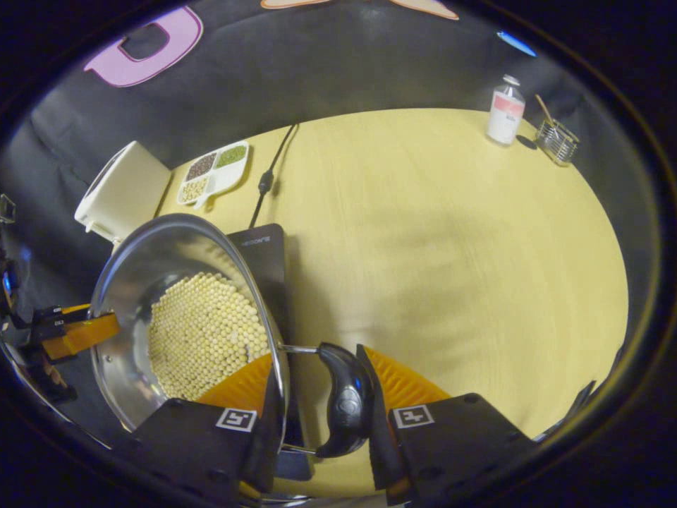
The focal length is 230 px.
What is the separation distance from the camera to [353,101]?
38.1cm

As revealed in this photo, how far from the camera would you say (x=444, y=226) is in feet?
0.868

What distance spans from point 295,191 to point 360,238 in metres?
0.137

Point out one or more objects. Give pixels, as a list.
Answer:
- bottle (505, 109)
- wire holder (556, 141)

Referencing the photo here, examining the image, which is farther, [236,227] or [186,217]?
[236,227]

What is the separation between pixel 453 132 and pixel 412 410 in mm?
487

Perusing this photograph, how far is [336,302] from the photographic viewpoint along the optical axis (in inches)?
9.68

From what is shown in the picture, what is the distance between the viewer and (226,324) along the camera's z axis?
0.183 meters

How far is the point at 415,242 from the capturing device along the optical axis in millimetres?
262

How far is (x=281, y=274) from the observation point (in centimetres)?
21.0

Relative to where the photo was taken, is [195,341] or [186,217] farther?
[195,341]

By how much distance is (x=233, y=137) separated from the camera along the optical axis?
405mm

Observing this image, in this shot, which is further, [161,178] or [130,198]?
[161,178]

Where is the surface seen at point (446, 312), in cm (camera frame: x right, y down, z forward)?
(11.9, 7.1, 21.9)

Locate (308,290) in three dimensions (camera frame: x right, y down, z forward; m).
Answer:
(-0.034, 0.048, 0.257)

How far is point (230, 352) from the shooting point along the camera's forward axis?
0.168 meters

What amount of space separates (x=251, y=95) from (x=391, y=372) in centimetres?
53.0

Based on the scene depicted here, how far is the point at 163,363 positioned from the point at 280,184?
1.103 feet
